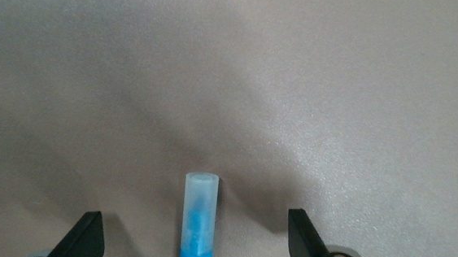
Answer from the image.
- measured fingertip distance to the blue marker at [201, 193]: 0.027m.
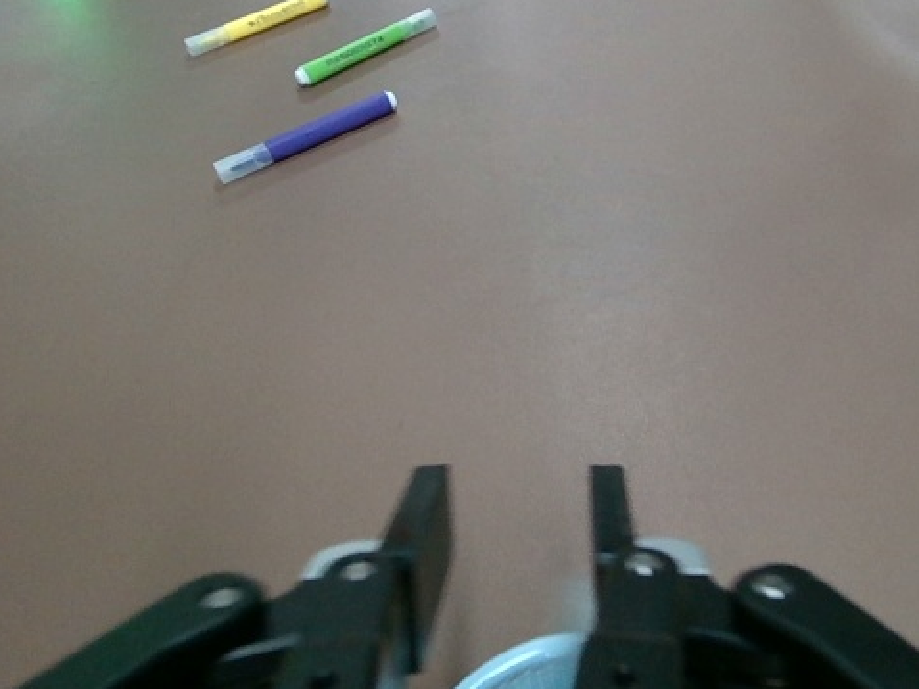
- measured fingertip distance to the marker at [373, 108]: 0.413m.
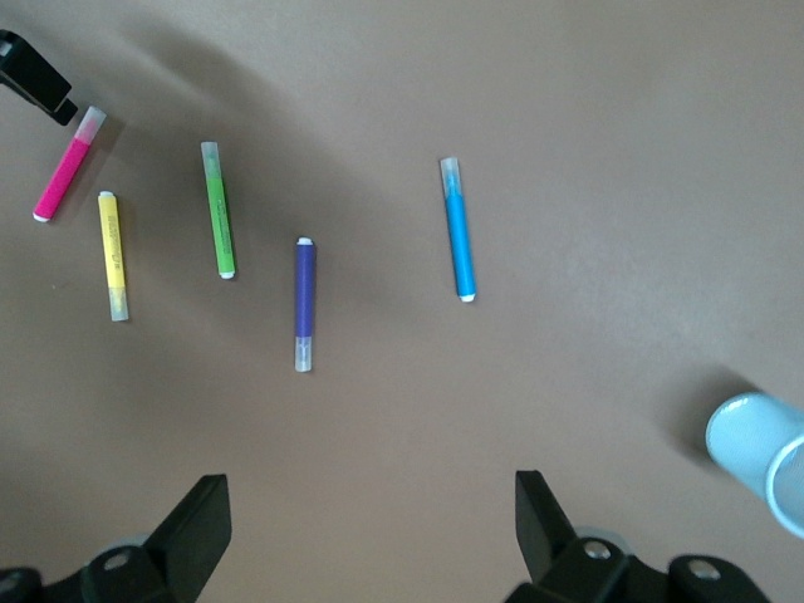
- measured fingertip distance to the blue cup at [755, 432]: 0.376m.
